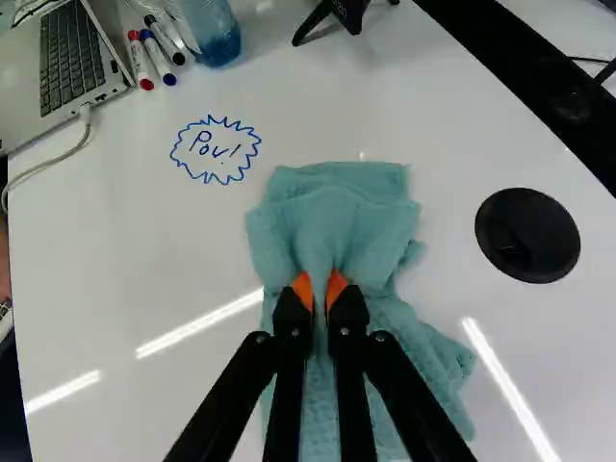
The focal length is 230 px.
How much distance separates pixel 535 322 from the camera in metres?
0.185

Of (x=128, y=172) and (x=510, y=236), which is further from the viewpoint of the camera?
(x=128, y=172)

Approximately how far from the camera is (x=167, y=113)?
290 mm

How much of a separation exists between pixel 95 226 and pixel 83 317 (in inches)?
3.85

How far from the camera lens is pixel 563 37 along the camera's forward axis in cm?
25.5

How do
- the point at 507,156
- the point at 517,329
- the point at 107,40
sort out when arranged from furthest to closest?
the point at 107,40 > the point at 507,156 > the point at 517,329

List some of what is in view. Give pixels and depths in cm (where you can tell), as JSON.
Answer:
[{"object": "white table", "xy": [124, 241], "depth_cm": 24.6}, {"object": "blue drawing", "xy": [216, 151], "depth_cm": 26.6}, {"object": "green towel", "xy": [336, 215]}]

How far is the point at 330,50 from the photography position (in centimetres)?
29.2

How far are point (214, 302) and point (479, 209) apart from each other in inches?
10.47

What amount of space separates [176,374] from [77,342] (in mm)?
113

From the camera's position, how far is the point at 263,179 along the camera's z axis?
9.82 inches

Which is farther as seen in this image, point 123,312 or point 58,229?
point 58,229

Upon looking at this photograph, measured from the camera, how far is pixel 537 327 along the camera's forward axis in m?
0.184

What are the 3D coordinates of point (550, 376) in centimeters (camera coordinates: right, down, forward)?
(18.3, 10.7, 17.4)

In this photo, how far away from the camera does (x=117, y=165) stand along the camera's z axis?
275 mm

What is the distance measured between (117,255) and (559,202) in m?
0.443

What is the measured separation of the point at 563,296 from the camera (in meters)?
0.188

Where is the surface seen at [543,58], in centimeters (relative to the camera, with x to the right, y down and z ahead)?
(26.8, -21.5, 25.7)
